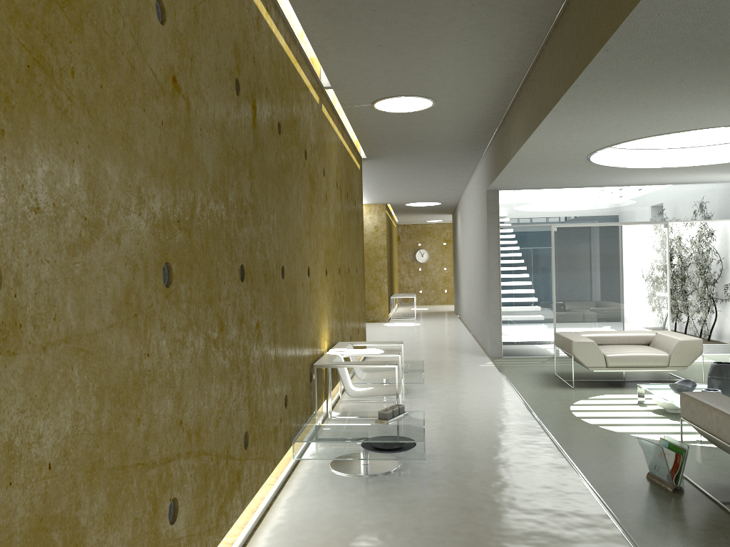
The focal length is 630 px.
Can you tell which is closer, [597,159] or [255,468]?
[255,468]

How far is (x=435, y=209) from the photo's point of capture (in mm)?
19717

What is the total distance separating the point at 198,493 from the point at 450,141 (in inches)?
290

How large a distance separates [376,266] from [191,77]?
14.9 m

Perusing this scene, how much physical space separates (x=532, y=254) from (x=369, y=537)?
24.4 ft

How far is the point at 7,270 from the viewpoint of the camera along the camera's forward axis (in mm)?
1474

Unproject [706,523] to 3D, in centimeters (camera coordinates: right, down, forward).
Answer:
(190, 139, 351)

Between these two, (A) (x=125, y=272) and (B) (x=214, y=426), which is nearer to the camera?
(A) (x=125, y=272)

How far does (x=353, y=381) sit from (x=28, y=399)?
583 cm

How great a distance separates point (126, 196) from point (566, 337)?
660 cm

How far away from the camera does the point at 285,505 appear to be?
3.93m

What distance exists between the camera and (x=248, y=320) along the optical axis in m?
3.50

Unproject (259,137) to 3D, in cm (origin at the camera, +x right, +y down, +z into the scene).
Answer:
(-64, -83, 382)

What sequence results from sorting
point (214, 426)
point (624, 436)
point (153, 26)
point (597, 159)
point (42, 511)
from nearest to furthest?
point (42, 511)
point (153, 26)
point (214, 426)
point (624, 436)
point (597, 159)

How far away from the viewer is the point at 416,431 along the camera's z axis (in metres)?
4.46

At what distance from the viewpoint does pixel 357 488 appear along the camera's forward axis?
421cm

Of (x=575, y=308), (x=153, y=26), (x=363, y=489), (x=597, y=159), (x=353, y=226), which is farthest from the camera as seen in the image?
(x=575, y=308)

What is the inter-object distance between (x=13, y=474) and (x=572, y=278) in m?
9.52

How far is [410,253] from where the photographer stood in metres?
25.4

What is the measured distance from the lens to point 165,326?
2.36 m

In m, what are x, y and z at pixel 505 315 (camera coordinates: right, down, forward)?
(2.26, 0.67, 10.19)

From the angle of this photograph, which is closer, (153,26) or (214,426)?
(153,26)

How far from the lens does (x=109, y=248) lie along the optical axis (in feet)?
6.42
